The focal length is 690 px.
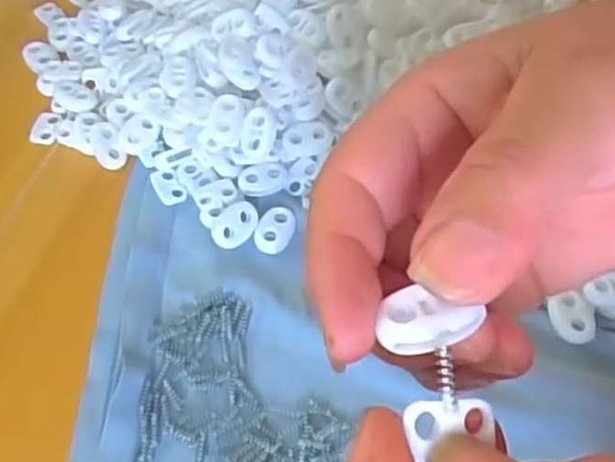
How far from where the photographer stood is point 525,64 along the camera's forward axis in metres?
0.16

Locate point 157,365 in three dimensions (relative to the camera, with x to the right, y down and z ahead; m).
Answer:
(-0.056, 0.050, 0.259)

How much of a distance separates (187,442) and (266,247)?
0.280ft

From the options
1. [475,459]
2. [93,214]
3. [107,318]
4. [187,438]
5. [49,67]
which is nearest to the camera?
[475,459]

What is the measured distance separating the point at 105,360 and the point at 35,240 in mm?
68

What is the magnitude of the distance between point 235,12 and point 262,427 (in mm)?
185

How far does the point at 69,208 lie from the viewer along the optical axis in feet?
0.99

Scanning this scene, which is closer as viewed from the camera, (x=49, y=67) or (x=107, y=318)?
(x=107, y=318)

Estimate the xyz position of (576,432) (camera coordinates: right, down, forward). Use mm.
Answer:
(97, 73, 255)

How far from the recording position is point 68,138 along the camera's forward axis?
317 millimetres

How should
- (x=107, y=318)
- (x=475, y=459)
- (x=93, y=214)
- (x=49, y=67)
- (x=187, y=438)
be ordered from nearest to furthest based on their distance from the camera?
(x=475, y=459) < (x=187, y=438) < (x=107, y=318) < (x=93, y=214) < (x=49, y=67)

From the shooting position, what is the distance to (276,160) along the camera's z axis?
306mm

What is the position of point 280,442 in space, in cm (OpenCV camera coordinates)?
(-1.0, 7.5, 24.7)

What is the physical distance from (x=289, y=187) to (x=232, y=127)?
3.7 cm

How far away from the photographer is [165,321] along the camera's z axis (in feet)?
0.88

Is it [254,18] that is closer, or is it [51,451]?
[51,451]

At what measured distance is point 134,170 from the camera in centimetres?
31.1

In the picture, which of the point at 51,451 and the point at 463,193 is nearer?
the point at 463,193

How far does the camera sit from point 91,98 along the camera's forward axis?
32.7 cm

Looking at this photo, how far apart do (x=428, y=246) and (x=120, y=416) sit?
15.6 cm

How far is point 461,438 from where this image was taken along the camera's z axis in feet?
0.42

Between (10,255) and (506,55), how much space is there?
0.22 metres

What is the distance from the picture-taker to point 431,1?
0.32m
